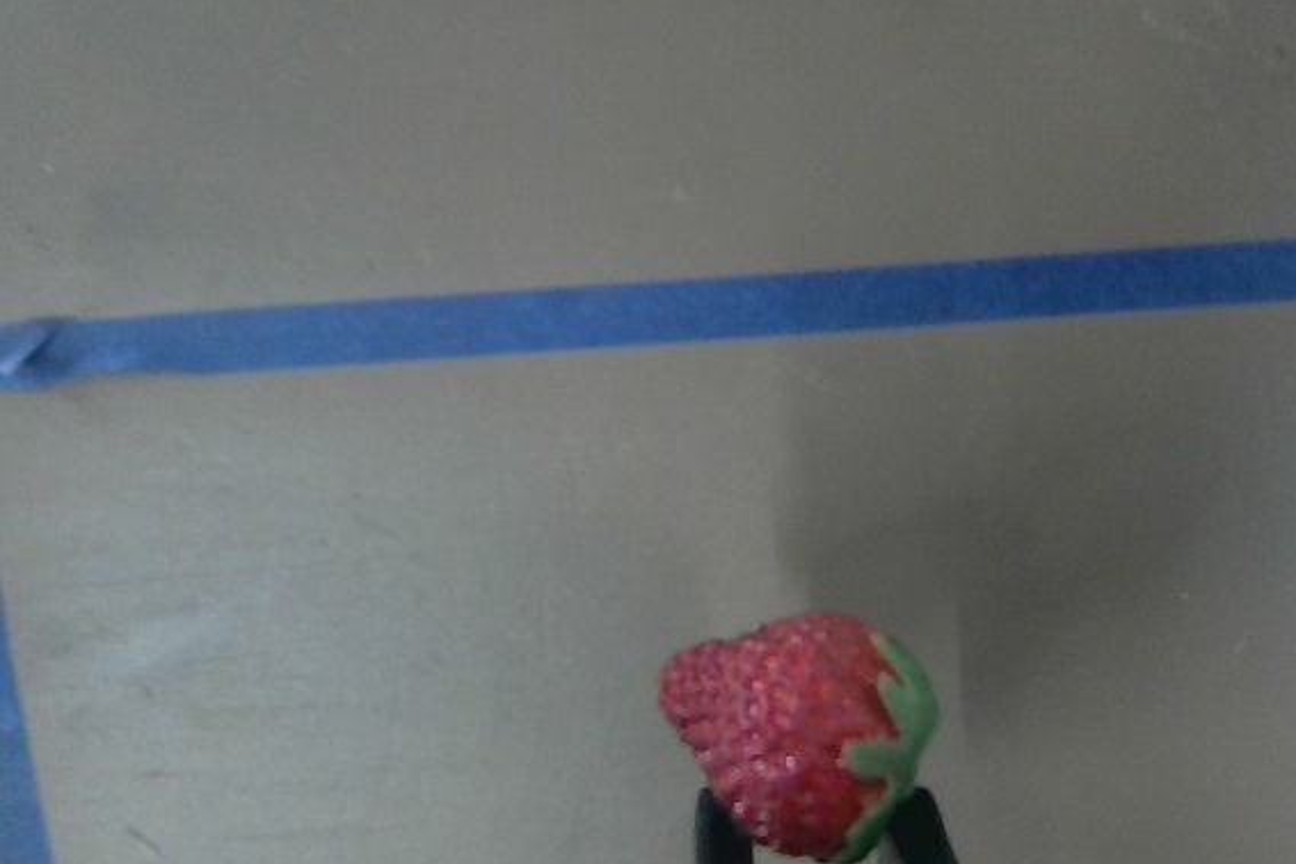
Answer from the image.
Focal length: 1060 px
Prompt: From this photo, how wide is the strawberry?
Response: approx. 33 millimeters

Prompt: Let me know the depth of the strawberry.
Response: approx. 137 millimeters

